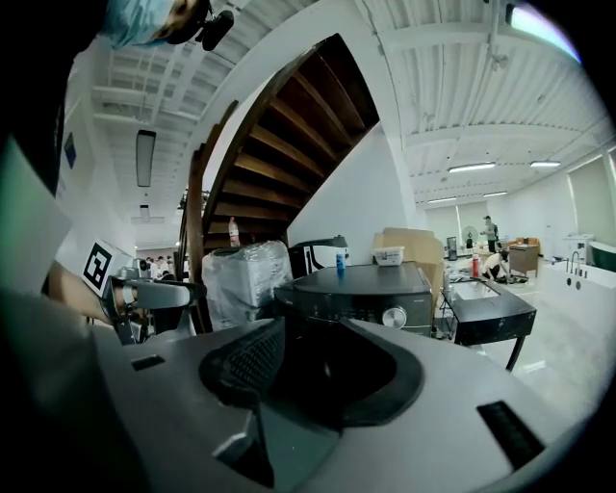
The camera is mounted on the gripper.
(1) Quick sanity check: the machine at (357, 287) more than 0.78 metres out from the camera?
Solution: No.
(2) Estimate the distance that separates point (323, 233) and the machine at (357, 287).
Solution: Roughly 1.59 metres in a straight line.
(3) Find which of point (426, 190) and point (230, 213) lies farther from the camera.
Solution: Point (426, 190).
